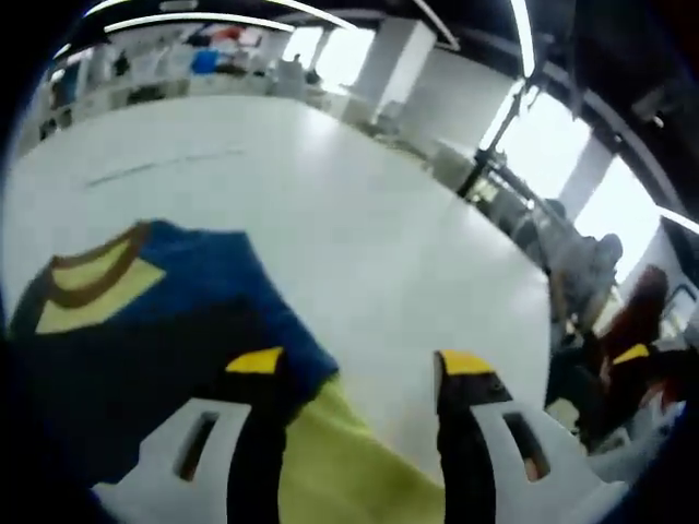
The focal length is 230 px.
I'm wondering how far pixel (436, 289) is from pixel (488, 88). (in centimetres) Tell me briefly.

They're about 467.9 cm apart.

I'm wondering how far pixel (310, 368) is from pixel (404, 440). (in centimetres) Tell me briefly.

They're about 8.5 cm apart.

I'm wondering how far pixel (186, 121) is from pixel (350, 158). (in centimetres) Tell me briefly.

They're about 40.0 cm apart.

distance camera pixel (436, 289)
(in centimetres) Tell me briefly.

It's about 24.9 cm away.

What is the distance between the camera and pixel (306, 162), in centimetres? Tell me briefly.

The depth is 36.6 cm.

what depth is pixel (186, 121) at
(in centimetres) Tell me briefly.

It's about 35.0 cm away.

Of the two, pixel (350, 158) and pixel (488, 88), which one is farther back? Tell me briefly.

The more distant is pixel (488, 88).

